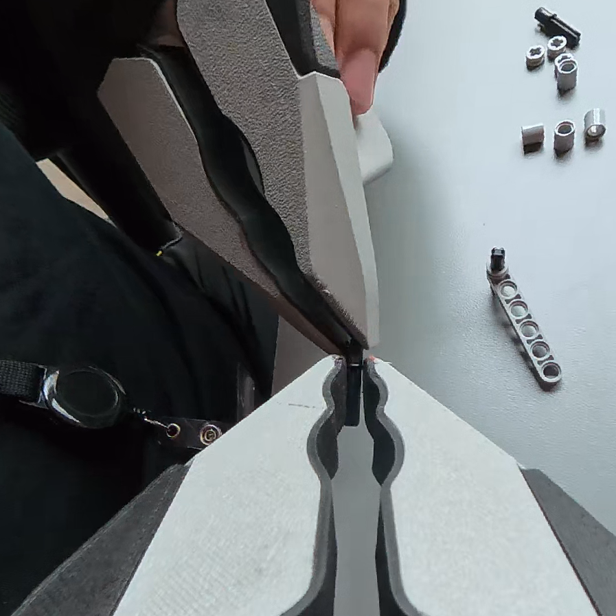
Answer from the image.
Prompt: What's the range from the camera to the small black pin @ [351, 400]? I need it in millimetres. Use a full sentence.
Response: The small black pin @ [351, 400] appears at a camera distance of 124 millimeters.

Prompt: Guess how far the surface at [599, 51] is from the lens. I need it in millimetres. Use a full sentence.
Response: The photo places the surface at [599, 51] at a depth of 240 millimeters.

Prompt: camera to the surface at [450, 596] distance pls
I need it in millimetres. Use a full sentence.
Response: The surface at [450, 596] appears at a camera distance of 65 millimeters.

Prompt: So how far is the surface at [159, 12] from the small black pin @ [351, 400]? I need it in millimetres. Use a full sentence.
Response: The segment joining the surface at [159, 12] and the small black pin @ [351, 400] has a length of 112 millimeters.

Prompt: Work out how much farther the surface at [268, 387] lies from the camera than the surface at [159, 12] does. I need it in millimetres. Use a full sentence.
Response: Relative to the camera, the surface at [268, 387] is deeper than the surface at [159, 12] by 143 millimeters.

